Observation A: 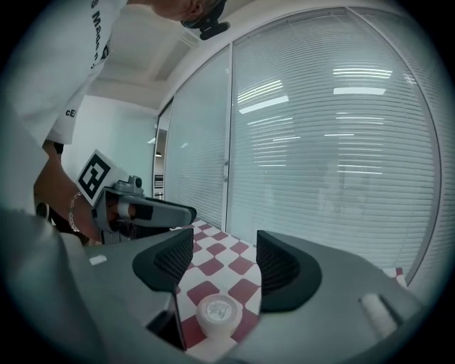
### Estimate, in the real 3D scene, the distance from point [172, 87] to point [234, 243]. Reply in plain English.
Taking depth into account, point [172, 87] and point [234, 243] are 254.1 centimetres apart.

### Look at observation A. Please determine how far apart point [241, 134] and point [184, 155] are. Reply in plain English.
Point [184, 155] lies at a distance from point [241, 134] of about 65.3 centimetres.

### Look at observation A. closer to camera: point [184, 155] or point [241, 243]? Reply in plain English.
Comparing point [184, 155] and point [241, 243], the smaller distance from the camera belongs to point [241, 243].

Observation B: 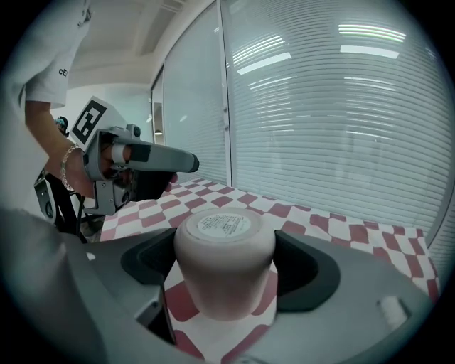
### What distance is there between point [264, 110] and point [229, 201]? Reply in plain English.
A straight line from point [264, 110] to point [229, 201] would be 41.8 centimetres long.

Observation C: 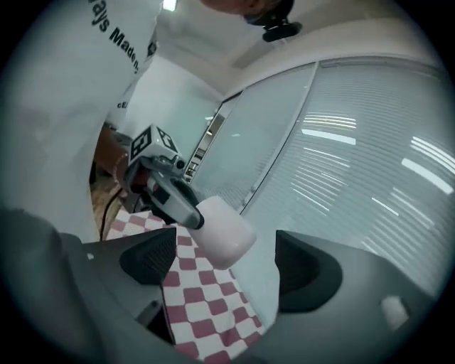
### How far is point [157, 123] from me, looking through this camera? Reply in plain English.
Relative to the camera, point [157, 123] sits at a depth of 196.3 centimetres.

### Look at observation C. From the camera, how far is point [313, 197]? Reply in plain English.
The distance between the lens and point [313, 197] is 37.8 centimetres.

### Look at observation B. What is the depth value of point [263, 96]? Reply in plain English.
Seen from the camera, point [263, 96] lies at a depth of 38.4 centimetres.

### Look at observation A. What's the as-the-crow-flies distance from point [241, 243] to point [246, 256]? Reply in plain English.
The vector from point [241, 243] to point [246, 256] has a length of 9.8 centimetres.

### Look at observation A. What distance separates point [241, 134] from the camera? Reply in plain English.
From the lens, point [241, 134] is about 58.5 centimetres away.

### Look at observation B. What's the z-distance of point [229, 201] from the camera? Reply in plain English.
The picture puts point [229, 201] at a depth of 45.1 centimetres.

